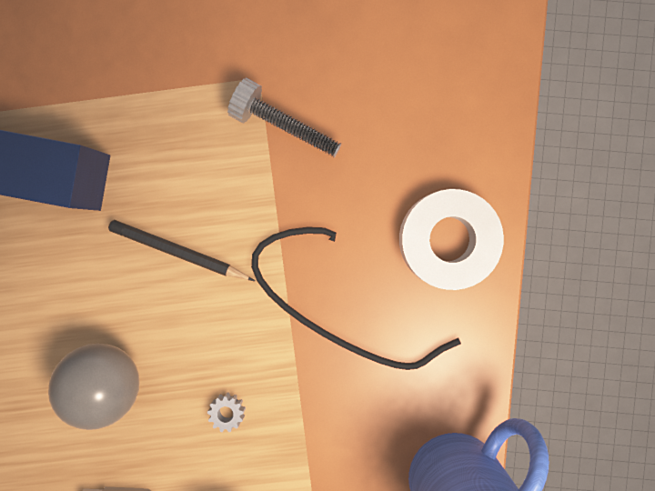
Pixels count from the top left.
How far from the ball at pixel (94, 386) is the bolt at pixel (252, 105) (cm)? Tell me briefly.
roughly 21.1 centimeters

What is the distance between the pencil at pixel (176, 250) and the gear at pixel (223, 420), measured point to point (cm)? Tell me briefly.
Roughly 12.7 centimeters.

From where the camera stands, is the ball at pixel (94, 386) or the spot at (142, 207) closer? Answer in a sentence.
The ball at pixel (94, 386) sits closer.

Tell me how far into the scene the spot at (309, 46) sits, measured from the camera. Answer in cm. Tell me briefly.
Maybe 37.9 centimeters.

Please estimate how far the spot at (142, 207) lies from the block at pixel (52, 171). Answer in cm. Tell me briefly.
roughly 6.5 centimeters

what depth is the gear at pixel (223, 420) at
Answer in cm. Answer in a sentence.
That's 38.1 centimeters.

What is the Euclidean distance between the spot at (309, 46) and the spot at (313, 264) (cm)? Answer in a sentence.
The distance is about 15.6 centimeters.

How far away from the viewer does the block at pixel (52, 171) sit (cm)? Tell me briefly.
Roughly 33.8 centimeters from the viewpoint.

